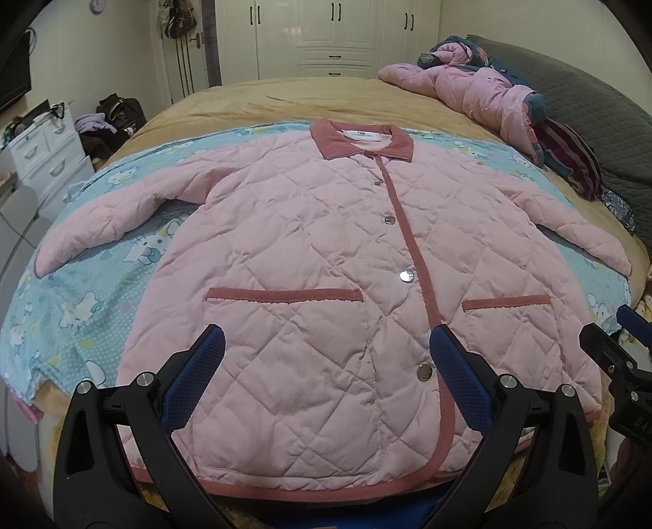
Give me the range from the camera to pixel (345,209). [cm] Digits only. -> 33.0
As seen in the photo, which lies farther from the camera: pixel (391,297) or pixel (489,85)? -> pixel (489,85)
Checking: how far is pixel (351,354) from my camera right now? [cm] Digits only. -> 18.8
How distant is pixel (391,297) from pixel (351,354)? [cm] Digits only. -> 6.8
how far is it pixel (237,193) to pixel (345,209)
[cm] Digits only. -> 16.2
